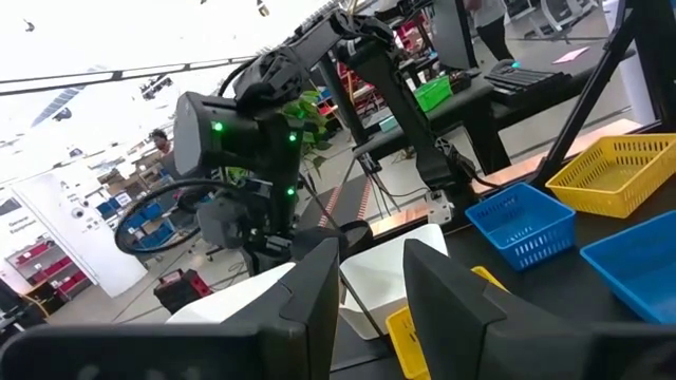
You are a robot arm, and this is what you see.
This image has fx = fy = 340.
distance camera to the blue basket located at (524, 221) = 574 millimetres
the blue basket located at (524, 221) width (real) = 128 millimetres
